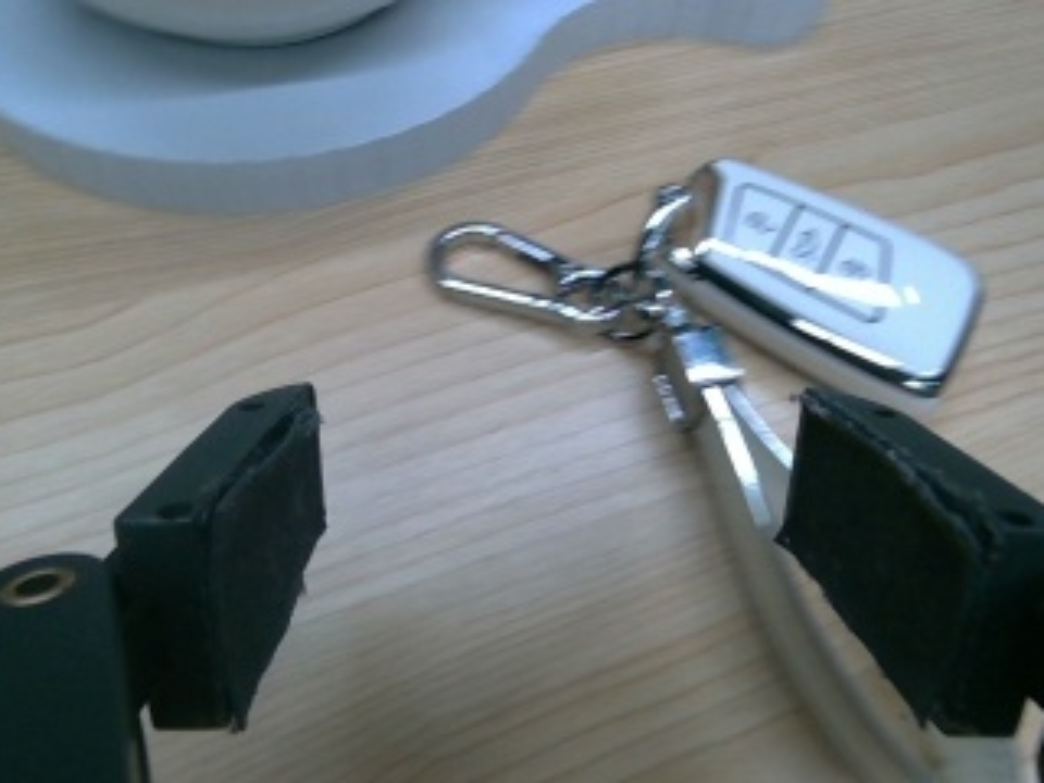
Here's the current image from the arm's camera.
(1) What's the physical length of the white car key fob?
[A] 6.0 centimetres [B] 1.4 centimetres [C] 0.6 centimetres [D] 2.9 centimetres
Solution: A
(2) What is the distance between the camera and the white stand?
[A] 30.6 centimetres [B] 16.2 centimetres
Solution: B
